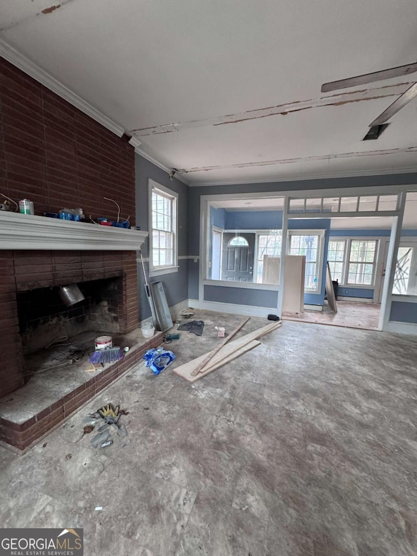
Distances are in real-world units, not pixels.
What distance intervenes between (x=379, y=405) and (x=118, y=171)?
3.91 m

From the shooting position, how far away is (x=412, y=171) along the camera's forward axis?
369 cm

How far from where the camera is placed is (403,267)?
162 inches

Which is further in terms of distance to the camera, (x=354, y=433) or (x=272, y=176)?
(x=272, y=176)

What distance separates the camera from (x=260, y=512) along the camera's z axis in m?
1.25

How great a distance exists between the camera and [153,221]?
154 inches

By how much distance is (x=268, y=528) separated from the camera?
117 centimetres

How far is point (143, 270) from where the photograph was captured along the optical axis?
345 centimetres

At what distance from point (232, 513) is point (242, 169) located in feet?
14.1

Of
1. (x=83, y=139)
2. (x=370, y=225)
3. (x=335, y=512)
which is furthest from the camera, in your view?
(x=370, y=225)

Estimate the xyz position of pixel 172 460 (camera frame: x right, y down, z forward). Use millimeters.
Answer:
(-247, 1270, 1529)

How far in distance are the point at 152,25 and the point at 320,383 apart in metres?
3.40

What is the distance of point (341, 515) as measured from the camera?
1242 millimetres

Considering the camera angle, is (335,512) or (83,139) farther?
(83,139)

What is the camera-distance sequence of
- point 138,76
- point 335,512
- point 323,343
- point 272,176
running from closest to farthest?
point 335,512
point 138,76
point 323,343
point 272,176

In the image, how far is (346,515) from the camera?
1240mm

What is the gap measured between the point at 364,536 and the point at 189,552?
91cm

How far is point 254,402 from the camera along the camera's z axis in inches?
83.7

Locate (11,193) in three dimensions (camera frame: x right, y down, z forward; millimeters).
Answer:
(-1569, -674, 1749)

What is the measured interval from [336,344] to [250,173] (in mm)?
3338

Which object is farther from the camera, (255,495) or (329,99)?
(329,99)

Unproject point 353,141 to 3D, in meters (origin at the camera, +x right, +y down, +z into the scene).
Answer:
(1.88, -1.78, 2.85)

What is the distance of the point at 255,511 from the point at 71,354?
2224mm
